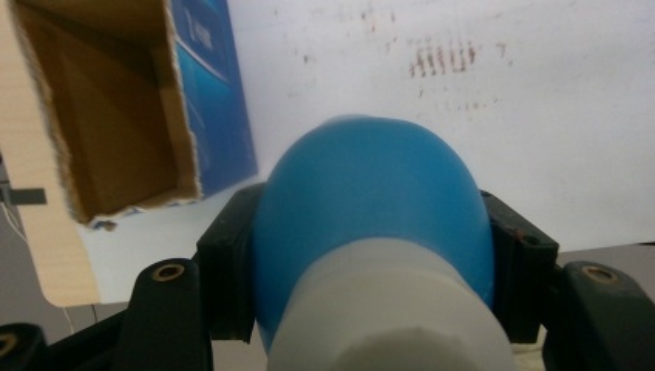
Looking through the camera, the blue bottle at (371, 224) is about 69mm away.
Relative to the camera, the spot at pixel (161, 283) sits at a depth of 64mm.
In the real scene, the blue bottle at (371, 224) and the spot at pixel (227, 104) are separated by 271mm, point to point.
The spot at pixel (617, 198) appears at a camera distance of 385mm.
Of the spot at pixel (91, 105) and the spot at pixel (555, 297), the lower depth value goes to the spot at pixel (555, 297).
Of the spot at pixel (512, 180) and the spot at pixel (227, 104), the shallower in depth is the spot at pixel (227, 104).
